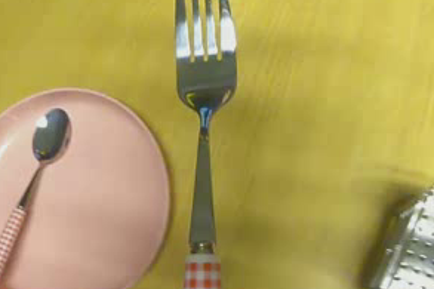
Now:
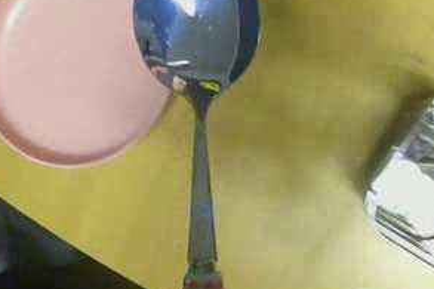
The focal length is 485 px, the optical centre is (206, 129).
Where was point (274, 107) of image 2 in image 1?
[267, 233]
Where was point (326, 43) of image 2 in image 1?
[308, 164]
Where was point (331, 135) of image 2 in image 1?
[323, 254]
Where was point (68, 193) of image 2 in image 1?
out of view
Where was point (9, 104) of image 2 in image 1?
out of view
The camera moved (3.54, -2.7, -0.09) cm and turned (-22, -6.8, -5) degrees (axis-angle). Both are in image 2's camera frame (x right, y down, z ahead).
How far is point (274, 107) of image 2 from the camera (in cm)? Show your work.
In image 1: (267, 233)
Lens distortion: too large to triangulate
Depth by eye ≈ 36.2 cm
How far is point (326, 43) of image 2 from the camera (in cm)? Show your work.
In image 1: (308, 164)
Lens distortion: too large to triangulate
Depth by eye ≈ 34.8 cm
